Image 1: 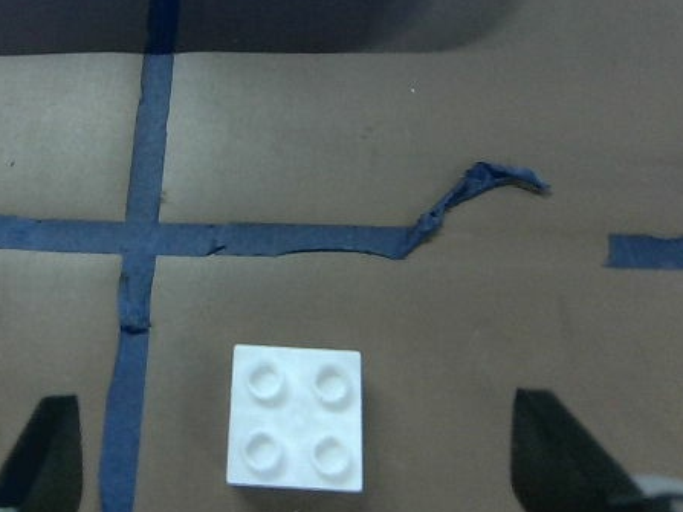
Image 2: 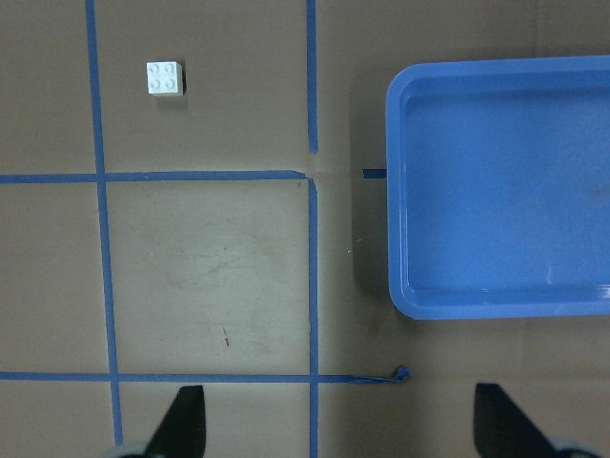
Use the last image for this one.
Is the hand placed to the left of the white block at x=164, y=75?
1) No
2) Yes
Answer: 1
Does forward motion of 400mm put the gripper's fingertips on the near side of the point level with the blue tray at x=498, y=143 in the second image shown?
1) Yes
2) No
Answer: 2
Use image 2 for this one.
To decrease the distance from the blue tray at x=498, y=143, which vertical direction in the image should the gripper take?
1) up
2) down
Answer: 1
